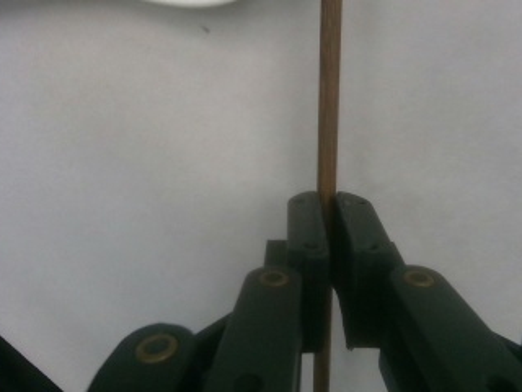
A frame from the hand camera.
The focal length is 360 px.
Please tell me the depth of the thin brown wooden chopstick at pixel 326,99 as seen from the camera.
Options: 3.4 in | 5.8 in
3.4 in
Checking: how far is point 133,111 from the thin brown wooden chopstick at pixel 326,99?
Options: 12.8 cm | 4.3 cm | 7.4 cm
7.4 cm
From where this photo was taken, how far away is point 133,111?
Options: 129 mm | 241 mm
129 mm
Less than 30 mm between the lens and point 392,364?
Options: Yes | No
No
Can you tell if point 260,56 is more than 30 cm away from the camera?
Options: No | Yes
No
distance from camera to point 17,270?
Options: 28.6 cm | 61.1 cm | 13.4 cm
13.4 cm
